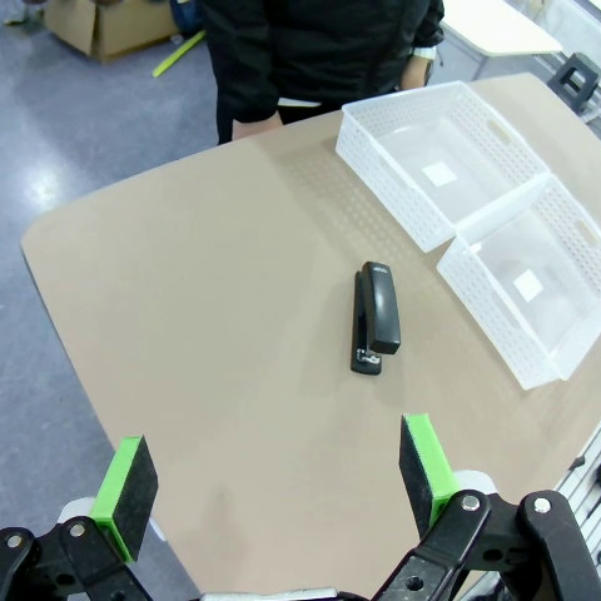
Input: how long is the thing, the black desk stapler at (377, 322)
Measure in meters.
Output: 0.117
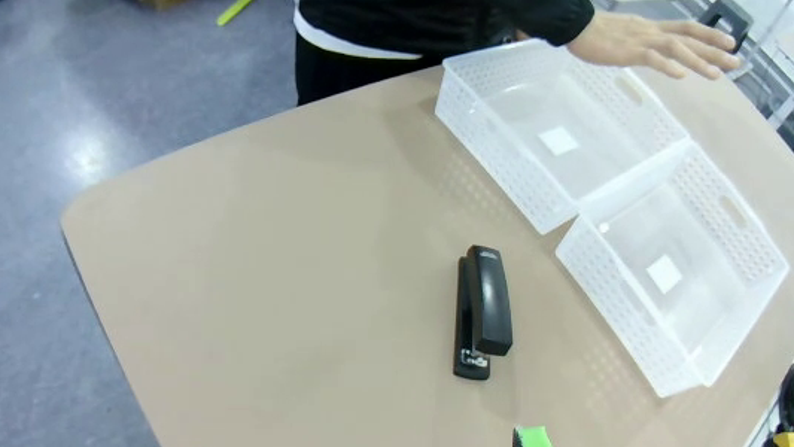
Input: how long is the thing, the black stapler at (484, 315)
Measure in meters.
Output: 0.118
